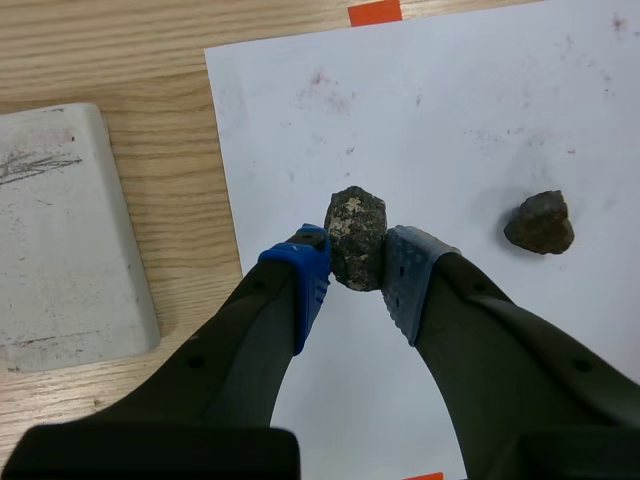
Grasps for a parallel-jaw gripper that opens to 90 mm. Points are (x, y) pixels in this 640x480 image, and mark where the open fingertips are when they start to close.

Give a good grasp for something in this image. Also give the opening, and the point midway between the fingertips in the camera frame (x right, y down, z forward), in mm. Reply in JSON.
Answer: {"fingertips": [[518, 275], [551, 164]], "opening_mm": 47, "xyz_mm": [87, -11, 162]}

